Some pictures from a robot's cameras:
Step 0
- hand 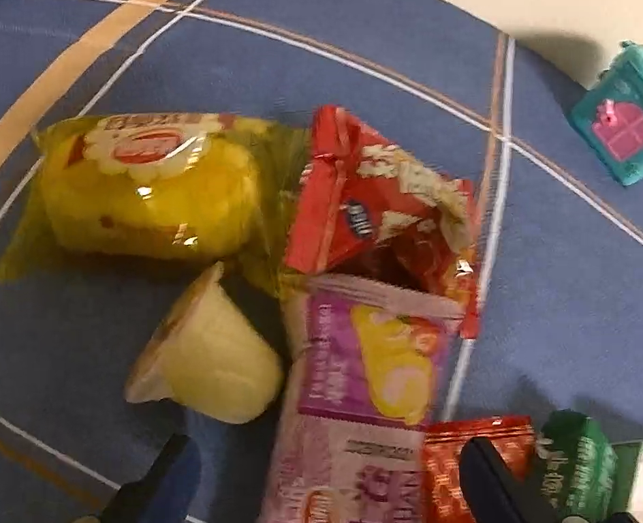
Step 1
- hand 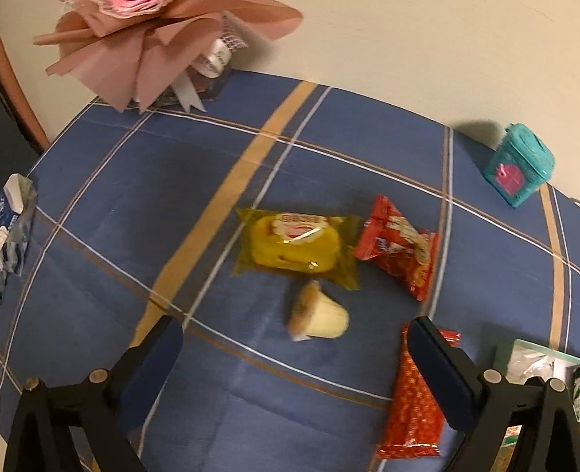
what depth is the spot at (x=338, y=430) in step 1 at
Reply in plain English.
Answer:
The distance between the lens and the spot at (x=338, y=430) in step 1 is 17.9 cm.
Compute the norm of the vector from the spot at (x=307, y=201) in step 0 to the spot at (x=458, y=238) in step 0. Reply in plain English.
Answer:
The vector from the spot at (x=307, y=201) in step 0 to the spot at (x=458, y=238) in step 0 has a length of 5.5 cm.
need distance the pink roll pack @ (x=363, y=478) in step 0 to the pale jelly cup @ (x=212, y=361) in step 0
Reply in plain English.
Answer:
Between the pink roll pack @ (x=363, y=478) in step 0 and the pale jelly cup @ (x=212, y=361) in step 0, the distance is 5.2 cm.
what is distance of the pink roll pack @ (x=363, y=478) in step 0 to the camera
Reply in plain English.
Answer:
From where the picture was taken, the pink roll pack @ (x=363, y=478) in step 0 is about 10.2 cm away.
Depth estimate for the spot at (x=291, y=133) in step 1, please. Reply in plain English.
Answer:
The distance between the camera and the spot at (x=291, y=133) in step 1 comes out to 32.9 cm.
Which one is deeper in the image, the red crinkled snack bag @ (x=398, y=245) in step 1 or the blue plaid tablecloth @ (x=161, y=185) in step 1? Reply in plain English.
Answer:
Comparing the blue plaid tablecloth @ (x=161, y=185) in step 1 with the red crinkled snack bag @ (x=398, y=245) in step 1, the object at greater depth is the blue plaid tablecloth.
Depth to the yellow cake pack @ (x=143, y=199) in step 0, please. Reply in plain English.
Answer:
The estimated depth of the yellow cake pack @ (x=143, y=199) in step 0 from the camera is 11.7 cm.
